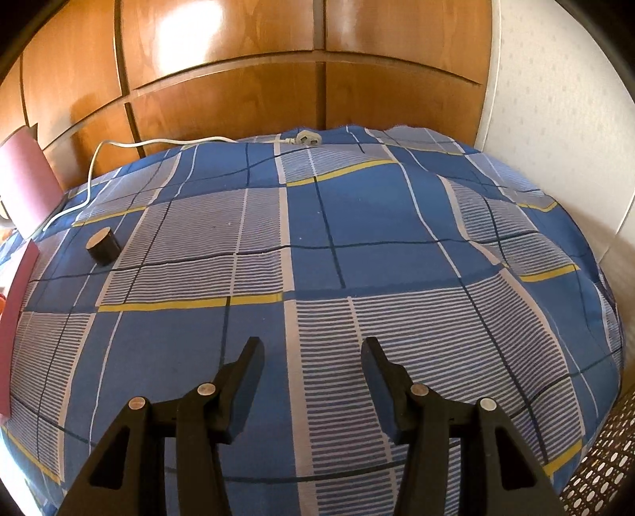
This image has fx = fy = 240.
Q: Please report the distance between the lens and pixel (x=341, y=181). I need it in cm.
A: 25 centimeters.
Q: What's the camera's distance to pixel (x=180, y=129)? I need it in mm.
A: 374 millimeters, roughly.
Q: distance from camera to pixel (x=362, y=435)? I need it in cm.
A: Estimated at 10 centimeters.
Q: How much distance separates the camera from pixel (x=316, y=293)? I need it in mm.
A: It's 162 millimeters away.
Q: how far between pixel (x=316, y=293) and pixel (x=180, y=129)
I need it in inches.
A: Just about 18 inches.
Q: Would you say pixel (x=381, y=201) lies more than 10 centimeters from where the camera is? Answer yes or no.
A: Yes
